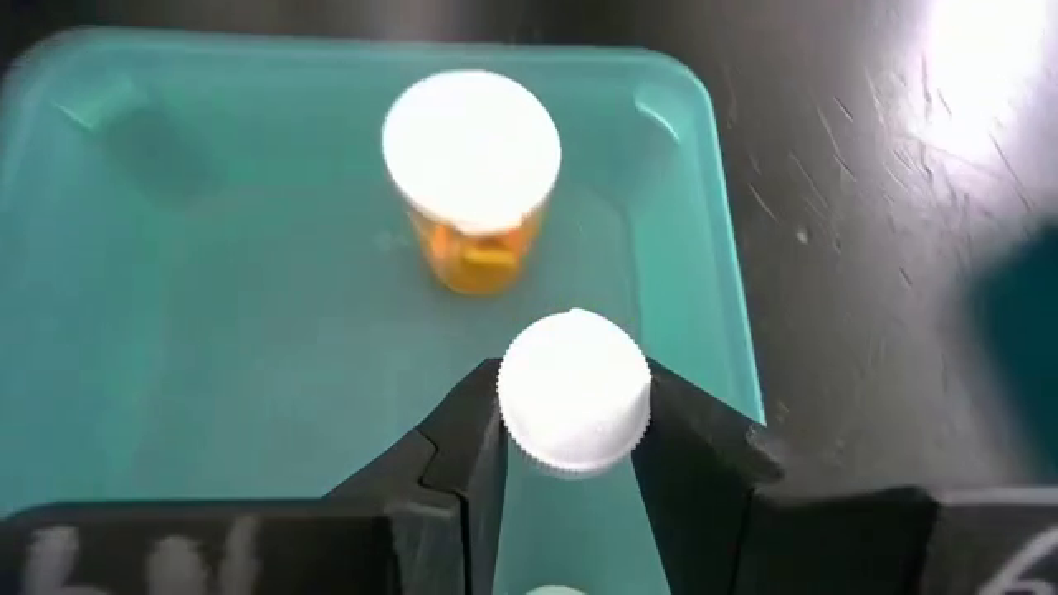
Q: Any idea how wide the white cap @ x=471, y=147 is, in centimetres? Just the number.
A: 5.0
